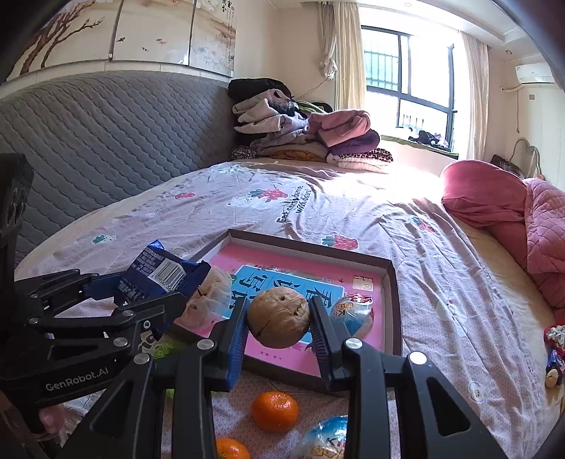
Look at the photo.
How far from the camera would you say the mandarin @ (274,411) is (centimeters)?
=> approximately 13.9 centimeters
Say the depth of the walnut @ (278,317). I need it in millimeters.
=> approximately 97 millimeters
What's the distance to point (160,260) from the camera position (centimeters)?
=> approximately 14.8 centimeters
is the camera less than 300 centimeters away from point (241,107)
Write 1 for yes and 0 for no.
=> 1
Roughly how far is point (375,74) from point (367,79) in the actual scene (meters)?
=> approximately 0.175 meters
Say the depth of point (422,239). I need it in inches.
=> approximately 16.7 inches
